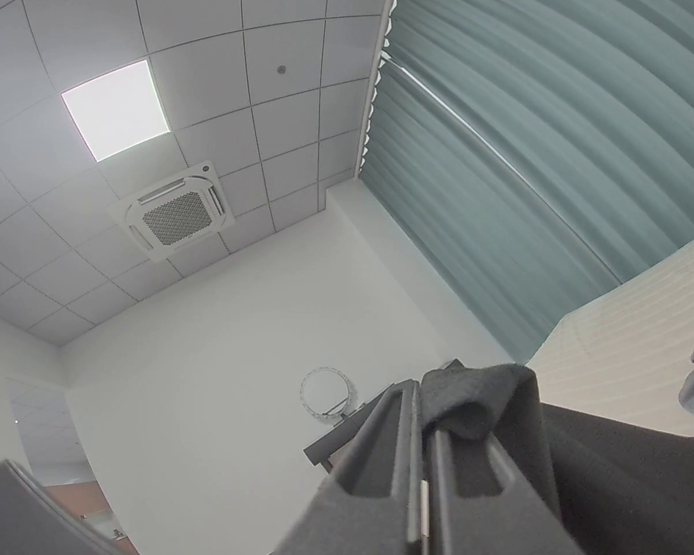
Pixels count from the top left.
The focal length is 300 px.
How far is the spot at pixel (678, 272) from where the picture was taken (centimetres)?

68.3

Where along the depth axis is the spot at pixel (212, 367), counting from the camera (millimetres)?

3043

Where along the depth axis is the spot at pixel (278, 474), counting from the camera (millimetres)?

2679

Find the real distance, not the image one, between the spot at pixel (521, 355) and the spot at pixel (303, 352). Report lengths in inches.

86.4

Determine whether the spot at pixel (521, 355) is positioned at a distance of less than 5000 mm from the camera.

yep

